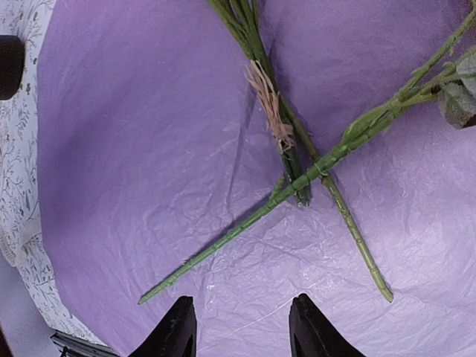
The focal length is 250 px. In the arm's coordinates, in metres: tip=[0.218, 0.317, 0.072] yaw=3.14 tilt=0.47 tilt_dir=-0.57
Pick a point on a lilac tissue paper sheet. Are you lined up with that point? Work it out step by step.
Lilac tissue paper sheet: at (158, 154)
Where the gripper would land: (280, 244)
Error right in the image: about -0.085 m
Error up in the image: about 0.054 m
Image right, in the arm's axes = (cos(yaw), sin(yaw)) = (cos(3.14), sin(3.14)) = (-1.000, 0.002)
Image up, in the arm's axes = (-sin(yaw), cos(yaw)) = (-0.002, -1.000)
Move = error right * image right + error up * image up = -0.085 * (-1.000, 0.002) + 0.054 * (-0.002, -1.000) = (0.085, -0.054) m
Target = tip + move = (0.218, 0.317) + (0.085, -0.054) = (0.303, 0.263) m
Distance to move = sqrt(0.085^2 + (-0.054)^2) = 0.101 m
Lined up (within 0.02 m)? 0.101 >= 0.02, so no
